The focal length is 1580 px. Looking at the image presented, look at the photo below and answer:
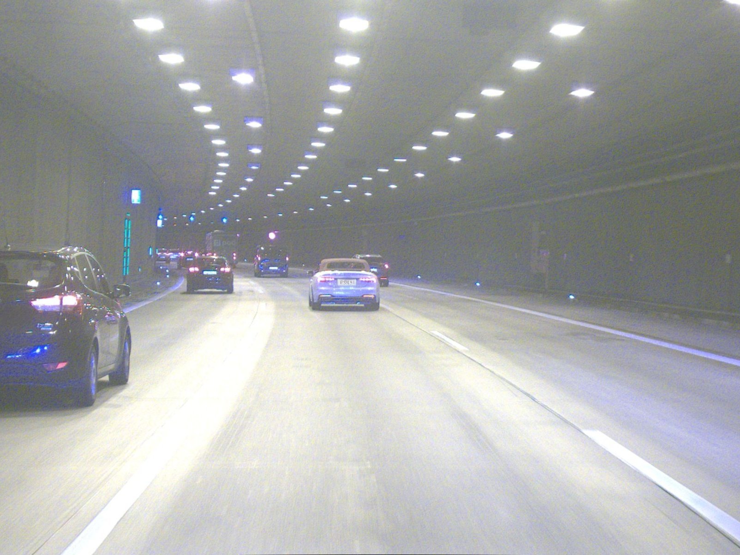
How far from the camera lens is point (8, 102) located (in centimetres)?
3086

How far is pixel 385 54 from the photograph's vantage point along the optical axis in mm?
27839

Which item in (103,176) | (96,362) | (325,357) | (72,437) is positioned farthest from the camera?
(103,176)

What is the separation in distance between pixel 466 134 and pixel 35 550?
3822 cm

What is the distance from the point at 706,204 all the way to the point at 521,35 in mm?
16790

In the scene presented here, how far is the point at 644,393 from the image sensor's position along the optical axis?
1751 cm

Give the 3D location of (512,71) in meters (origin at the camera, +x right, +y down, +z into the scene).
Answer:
(2.71, -3.89, 30.24)

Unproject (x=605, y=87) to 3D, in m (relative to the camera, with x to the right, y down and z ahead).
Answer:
(4.61, -3.69, 31.01)

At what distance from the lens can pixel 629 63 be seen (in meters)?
28.2

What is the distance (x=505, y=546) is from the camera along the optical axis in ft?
27.4

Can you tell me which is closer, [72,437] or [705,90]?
[72,437]

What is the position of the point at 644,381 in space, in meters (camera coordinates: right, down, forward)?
(3.30, 1.24, 19.06)

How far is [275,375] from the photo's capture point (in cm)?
1959

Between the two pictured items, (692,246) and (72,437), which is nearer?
(72,437)

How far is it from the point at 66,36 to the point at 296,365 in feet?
30.6

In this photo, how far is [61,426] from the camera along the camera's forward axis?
1399cm

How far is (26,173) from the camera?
33.1 m

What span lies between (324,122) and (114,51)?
14.9 metres

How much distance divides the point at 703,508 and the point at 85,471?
4327 mm

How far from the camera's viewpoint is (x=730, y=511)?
950 centimetres

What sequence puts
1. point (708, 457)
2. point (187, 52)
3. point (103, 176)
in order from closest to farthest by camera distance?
point (708, 457), point (187, 52), point (103, 176)

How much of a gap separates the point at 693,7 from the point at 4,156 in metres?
14.5

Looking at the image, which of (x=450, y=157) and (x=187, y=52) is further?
(x=450, y=157)
